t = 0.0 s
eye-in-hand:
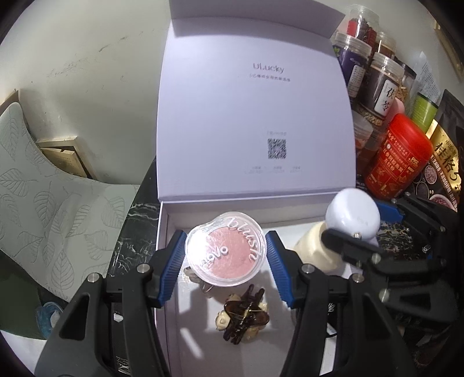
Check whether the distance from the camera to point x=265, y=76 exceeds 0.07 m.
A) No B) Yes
B
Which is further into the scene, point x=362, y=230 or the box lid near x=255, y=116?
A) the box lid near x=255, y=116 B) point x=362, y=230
A
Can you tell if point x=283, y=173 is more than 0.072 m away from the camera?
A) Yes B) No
A
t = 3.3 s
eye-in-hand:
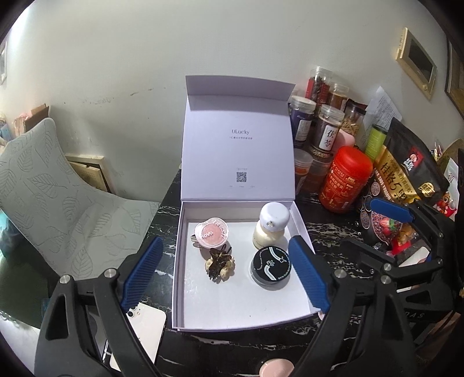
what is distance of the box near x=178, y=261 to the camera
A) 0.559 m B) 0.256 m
B
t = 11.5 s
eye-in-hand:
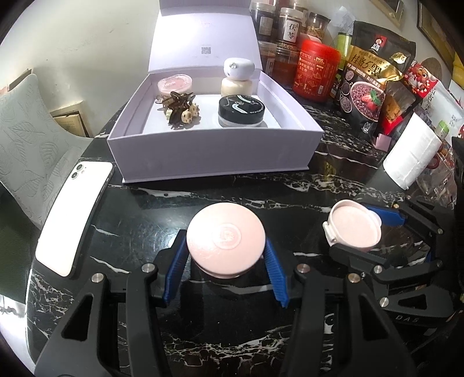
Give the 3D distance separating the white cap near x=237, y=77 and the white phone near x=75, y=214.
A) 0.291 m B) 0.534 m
A
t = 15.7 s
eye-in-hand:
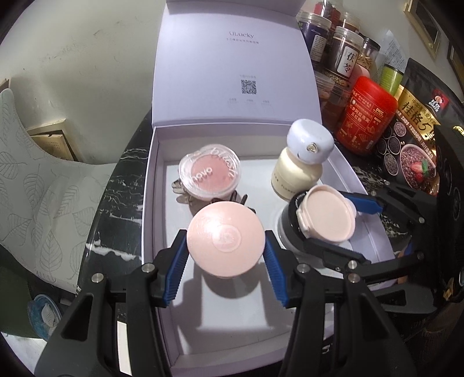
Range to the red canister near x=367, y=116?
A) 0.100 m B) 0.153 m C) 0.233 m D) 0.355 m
C
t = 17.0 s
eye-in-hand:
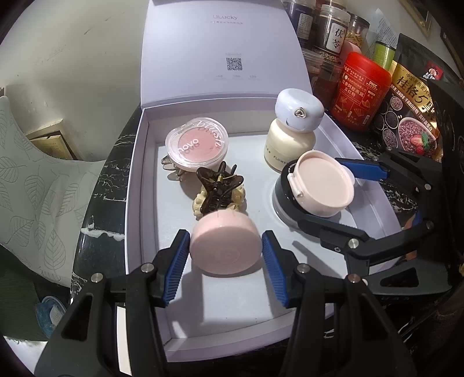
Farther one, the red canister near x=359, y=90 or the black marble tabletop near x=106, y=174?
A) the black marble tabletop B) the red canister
B
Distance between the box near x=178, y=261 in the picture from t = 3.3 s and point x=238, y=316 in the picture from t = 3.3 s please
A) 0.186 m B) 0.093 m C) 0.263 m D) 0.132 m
D
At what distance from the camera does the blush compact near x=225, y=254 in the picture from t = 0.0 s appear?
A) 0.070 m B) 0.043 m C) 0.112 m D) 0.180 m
C
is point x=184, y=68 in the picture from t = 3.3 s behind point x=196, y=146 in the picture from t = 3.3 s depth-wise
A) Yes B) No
A
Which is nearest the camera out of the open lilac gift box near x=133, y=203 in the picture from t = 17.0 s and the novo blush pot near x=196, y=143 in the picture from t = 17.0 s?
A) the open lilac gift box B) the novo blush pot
A
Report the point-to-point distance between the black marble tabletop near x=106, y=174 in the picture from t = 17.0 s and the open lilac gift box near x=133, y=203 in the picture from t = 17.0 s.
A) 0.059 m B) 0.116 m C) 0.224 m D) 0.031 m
B
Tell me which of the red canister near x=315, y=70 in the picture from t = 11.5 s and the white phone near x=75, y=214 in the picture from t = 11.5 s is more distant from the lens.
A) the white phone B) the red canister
B
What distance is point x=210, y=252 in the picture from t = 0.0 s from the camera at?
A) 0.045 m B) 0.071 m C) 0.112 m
C
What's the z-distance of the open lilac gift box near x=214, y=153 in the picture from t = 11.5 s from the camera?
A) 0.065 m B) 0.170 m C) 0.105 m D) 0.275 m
B
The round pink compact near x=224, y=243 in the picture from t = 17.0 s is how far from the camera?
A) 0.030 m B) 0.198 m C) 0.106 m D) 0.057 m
C
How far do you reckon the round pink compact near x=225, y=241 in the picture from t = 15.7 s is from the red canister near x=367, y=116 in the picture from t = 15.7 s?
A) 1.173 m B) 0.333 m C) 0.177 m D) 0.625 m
B
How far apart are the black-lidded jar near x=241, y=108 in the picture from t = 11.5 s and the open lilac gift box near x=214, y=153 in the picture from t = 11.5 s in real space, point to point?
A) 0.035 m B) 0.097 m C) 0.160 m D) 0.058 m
B
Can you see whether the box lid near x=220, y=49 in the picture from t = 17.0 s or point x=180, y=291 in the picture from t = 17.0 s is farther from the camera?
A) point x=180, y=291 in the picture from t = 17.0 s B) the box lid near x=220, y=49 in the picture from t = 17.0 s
B
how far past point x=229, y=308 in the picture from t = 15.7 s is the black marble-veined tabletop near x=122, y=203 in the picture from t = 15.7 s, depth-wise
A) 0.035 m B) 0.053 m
B
